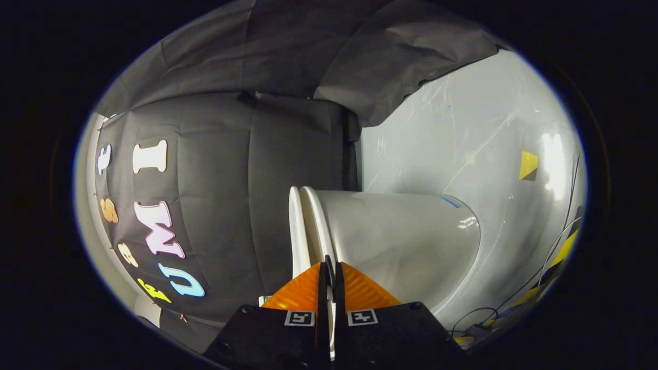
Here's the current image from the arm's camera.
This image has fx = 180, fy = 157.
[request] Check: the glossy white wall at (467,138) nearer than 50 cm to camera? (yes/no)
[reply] yes
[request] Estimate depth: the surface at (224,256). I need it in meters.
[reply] approx. 0.682 m
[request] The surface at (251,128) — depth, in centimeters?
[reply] approx. 64.0 cm
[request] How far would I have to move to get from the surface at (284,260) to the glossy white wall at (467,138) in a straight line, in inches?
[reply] approx. 35.1 in
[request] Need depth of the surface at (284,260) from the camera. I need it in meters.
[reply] approx. 0.772 m
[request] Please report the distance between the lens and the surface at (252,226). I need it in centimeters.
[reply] approx. 69.7 cm
